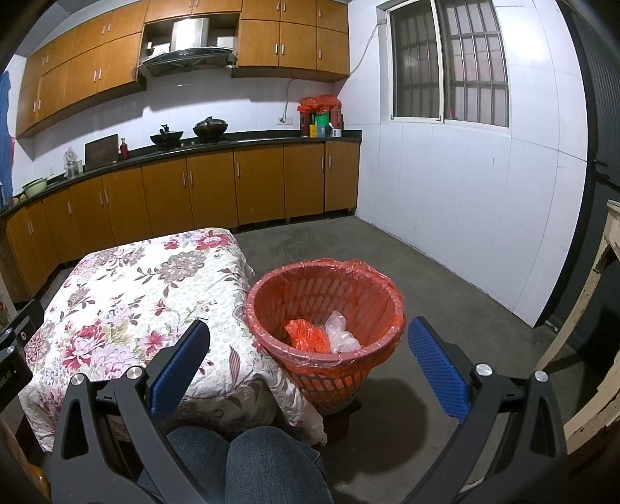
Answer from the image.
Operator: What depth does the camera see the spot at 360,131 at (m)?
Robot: 2.019
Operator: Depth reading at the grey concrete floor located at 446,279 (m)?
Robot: 1.344
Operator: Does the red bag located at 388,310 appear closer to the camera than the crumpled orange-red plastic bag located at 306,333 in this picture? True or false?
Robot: true
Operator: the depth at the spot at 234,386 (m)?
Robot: 0.272
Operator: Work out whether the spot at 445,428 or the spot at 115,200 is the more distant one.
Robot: spot at 115,200
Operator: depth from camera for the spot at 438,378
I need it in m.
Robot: 0.078
